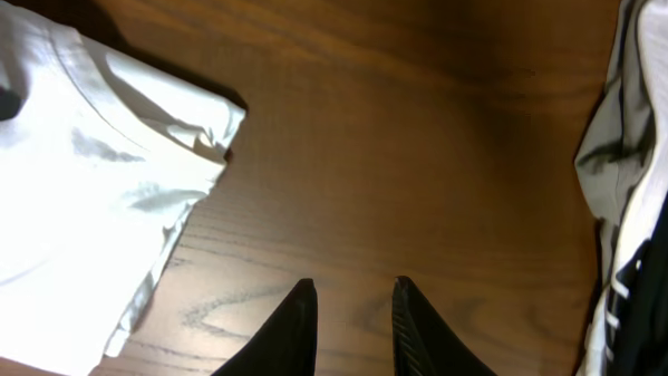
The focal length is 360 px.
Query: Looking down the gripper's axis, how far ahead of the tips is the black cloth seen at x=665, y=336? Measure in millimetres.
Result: Roughly 172 millimetres.
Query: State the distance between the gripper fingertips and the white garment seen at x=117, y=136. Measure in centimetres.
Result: Roughly 21.8 centimetres.
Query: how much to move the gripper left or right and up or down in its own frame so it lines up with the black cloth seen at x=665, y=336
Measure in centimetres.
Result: Right 29.0 centimetres, down 20.6 centimetres.
